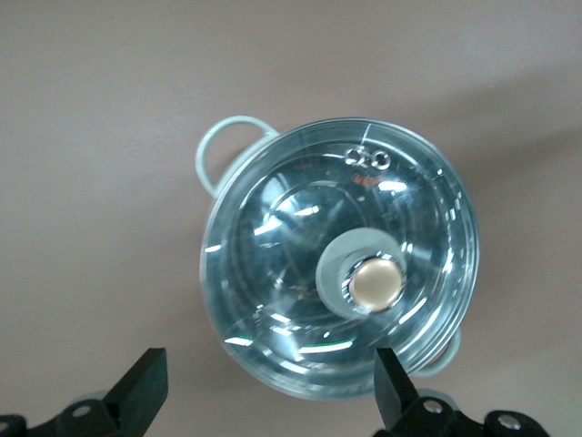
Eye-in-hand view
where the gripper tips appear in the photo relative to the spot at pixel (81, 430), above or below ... above
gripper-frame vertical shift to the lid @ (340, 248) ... up 3.5 cm
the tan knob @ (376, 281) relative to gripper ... right 6.7 cm, then up 1.5 cm, then forward 7.7 cm
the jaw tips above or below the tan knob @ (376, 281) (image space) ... below
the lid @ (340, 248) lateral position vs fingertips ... right 4.4 cm
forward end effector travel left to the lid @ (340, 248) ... 9.6 cm
